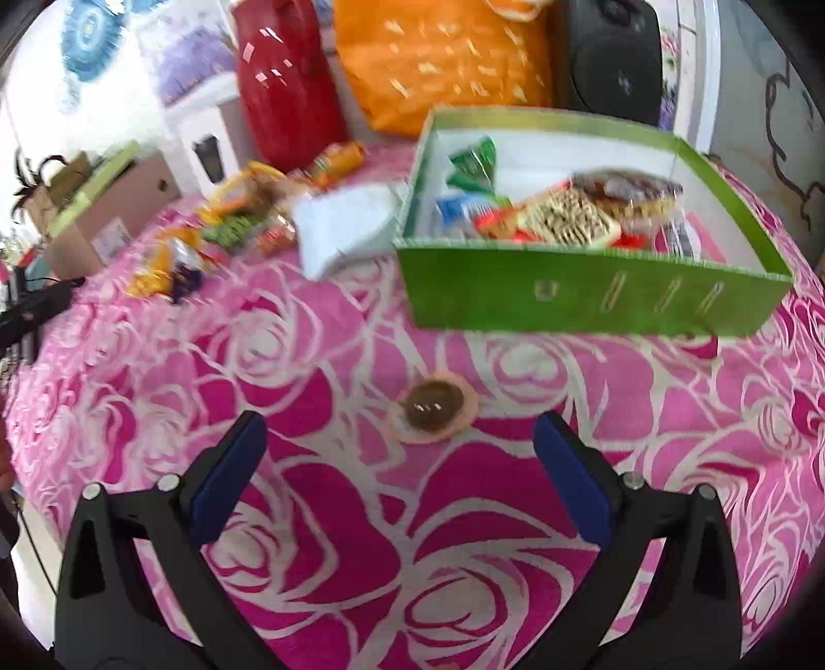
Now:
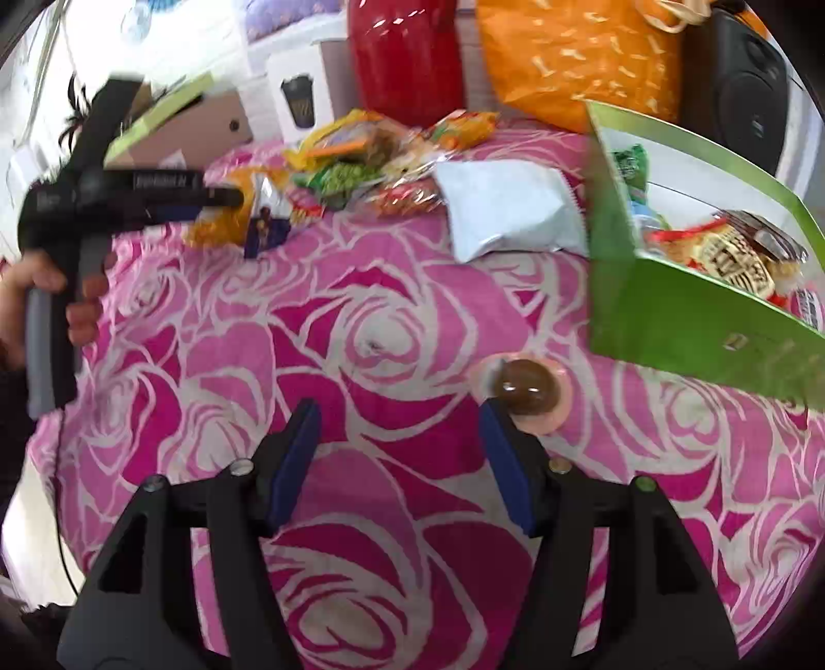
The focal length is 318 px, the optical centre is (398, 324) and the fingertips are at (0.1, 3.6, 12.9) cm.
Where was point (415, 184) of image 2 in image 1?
[286, 224]
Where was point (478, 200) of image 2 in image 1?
[320, 228]
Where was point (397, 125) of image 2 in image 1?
[276, 174]
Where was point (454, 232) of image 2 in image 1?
[304, 257]
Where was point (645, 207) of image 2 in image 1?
[487, 194]
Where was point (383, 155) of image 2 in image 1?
[267, 203]
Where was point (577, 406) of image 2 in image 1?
[401, 371]
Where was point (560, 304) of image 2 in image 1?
[392, 296]
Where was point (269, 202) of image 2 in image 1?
[182, 259]
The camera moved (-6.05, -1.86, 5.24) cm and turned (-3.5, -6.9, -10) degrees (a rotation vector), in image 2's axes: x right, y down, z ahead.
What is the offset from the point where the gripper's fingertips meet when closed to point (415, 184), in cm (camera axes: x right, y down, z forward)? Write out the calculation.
In image 1: (286, 224)
Lens distortion: too large to triangulate
Estimated depth ≈ 20.5 cm
Right of the camera ≈ 1.2 cm
Down from the camera ≈ -9.7 cm
Offset = (right, down, depth) - fingertips = (1.2, -9.7, 20.5) - (0.1, 3.6, 12.9) = (1.1, -13.3, 7.6) cm
Is that point where the fingertips would close? no
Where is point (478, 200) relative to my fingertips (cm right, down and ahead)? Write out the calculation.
In image 1: (320, 228)
Lens distortion: too large to triangulate
Estimated depth ≈ 16.4 cm
Right of the camera ≈ 4.5 cm
Down from the camera ≈ -6.9 cm
Offset = (right, down, depth) - fingertips = (4.5, -6.9, 16.4) - (0.1, 3.6, 12.9) = (4.4, -10.5, 3.5) cm
Is that point where the fingertips would close? no
